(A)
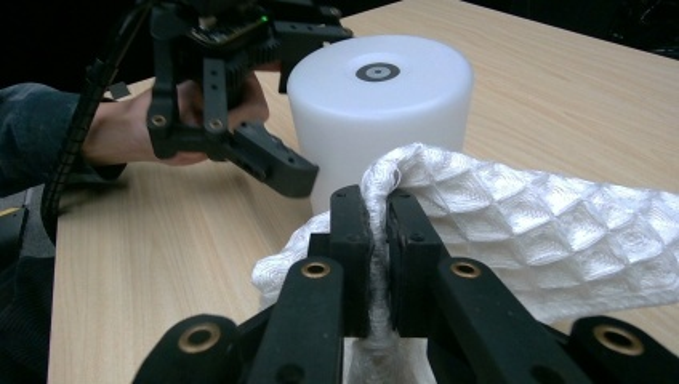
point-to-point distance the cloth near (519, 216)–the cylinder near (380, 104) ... 7 cm
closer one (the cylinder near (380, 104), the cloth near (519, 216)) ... the cloth
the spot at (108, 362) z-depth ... 19 cm
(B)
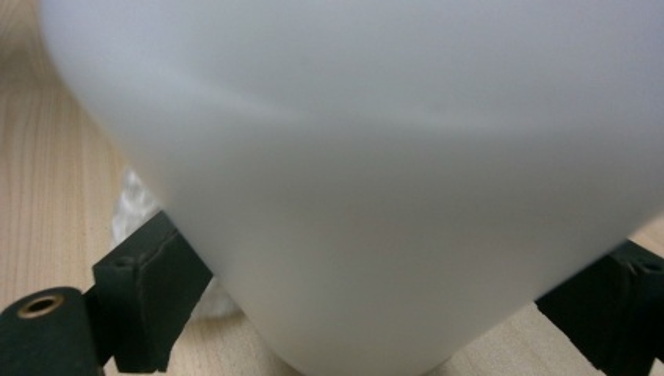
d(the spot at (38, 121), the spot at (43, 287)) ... 11 cm
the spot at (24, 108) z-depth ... 20 cm
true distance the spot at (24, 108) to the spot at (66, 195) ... 8 cm
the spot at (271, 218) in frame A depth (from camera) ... 26 cm
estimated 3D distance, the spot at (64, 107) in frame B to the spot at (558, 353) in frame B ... 27 cm
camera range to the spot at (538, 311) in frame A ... 12 cm
